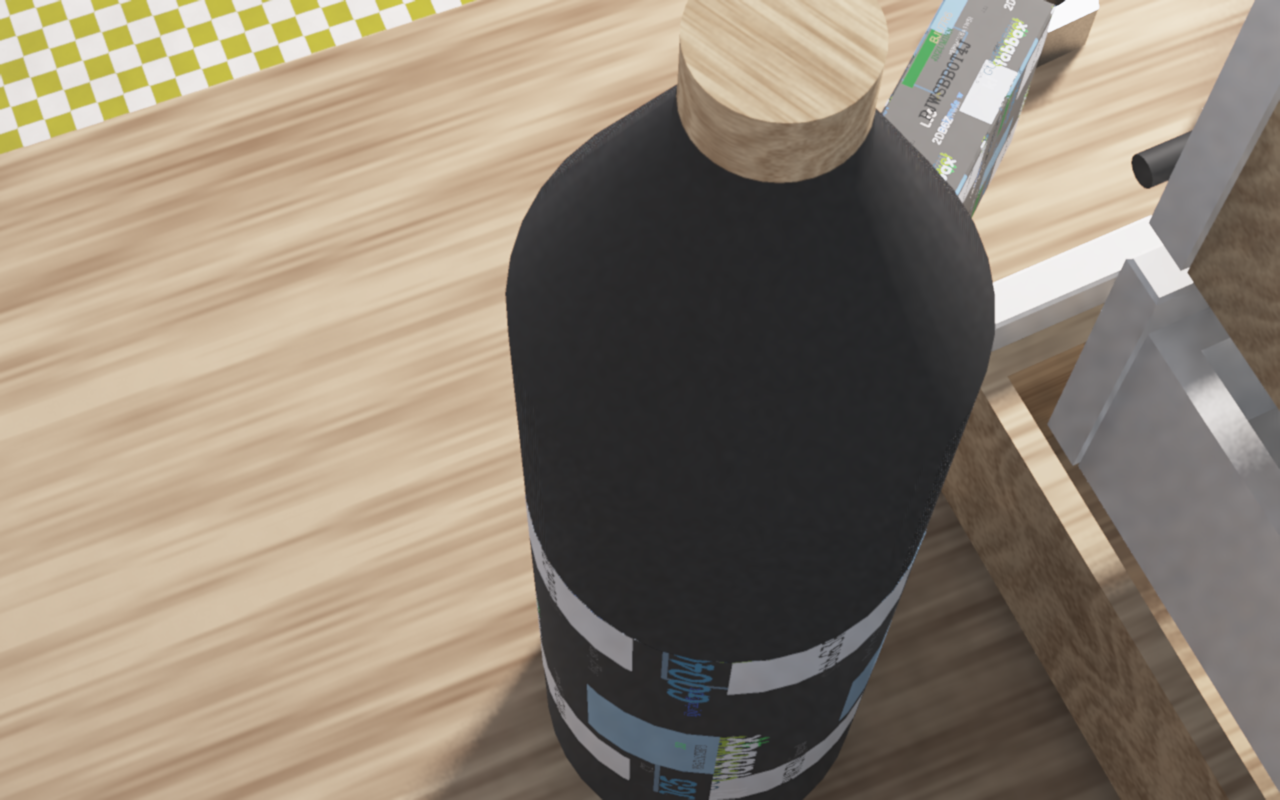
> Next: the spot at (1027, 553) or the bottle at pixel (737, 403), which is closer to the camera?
bottle at pixel (737, 403)
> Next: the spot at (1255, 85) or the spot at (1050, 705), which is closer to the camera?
spot at (1255, 85)
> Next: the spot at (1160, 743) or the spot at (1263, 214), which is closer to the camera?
spot at (1263, 214)
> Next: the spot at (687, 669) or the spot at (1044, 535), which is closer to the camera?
spot at (687, 669)
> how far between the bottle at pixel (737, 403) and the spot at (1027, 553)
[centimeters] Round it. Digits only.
23
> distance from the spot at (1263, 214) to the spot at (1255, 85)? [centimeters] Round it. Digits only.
3
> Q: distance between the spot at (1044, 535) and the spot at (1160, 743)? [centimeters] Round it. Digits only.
6
